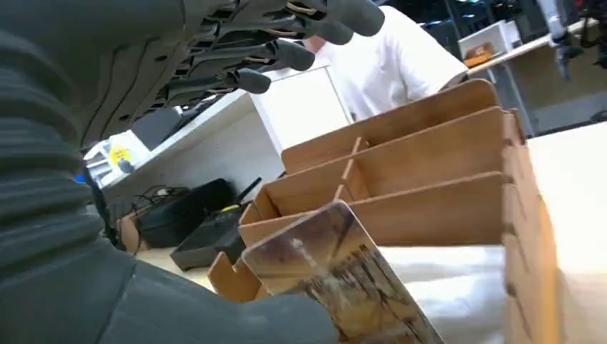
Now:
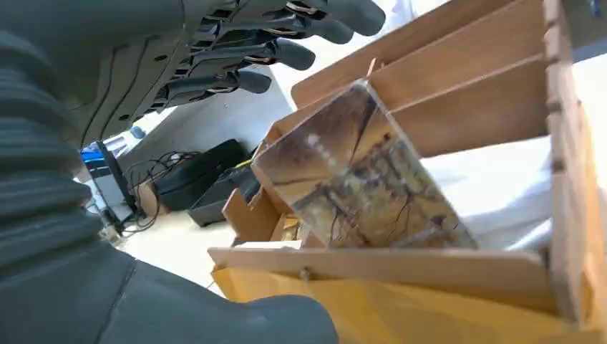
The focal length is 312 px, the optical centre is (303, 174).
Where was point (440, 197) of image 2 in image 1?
[411, 301]
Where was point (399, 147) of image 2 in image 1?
[374, 257]
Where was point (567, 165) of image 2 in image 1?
[517, 290]
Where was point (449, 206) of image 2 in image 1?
[418, 310]
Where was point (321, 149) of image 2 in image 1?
[304, 252]
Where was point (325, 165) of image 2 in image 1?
[307, 265]
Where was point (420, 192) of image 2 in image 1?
[392, 295]
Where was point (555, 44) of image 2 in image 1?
[510, 164]
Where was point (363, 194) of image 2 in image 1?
[341, 293]
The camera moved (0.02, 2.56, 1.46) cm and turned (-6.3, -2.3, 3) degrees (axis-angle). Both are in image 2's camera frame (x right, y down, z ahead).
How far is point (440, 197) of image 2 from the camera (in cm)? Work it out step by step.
Match in image 1: (411, 301)
Lens distortion: small
Corrected for the turn = (411, 301) rotated by (6.3, 2.3, -3) degrees = (426, 258)
Parallax in y = 258 − 197 = 61 px
Pixels from centre = 258 − 174 = 84 px
Depth = (focal length × move down − pixels from centre × move ahead) / parallax = (312 × 2.56 − 84 × 1.46) / 61 = (798.72 − 122.64) / 61 = 676.08 / 61 = 11.1 cm
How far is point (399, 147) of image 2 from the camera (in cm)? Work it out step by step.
Match in image 1: (374, 257)
Lens distortion: small
Corrected for the turn = (374, 257) rotated by (6.3, 2.3, -3) degrees = (389, 218)
Parallax in y = 218 − 147 = 71 px
Pixels from centre = 218 − 174 = 44 px
Depth = (focal length × move down − pixels from centre × move ahead) / parallax = (312 × 2.56 − 44 × 1.46) / 71 = (798.72 − 64.24) / 71 = 734.48 / 71 = 10.3 cm
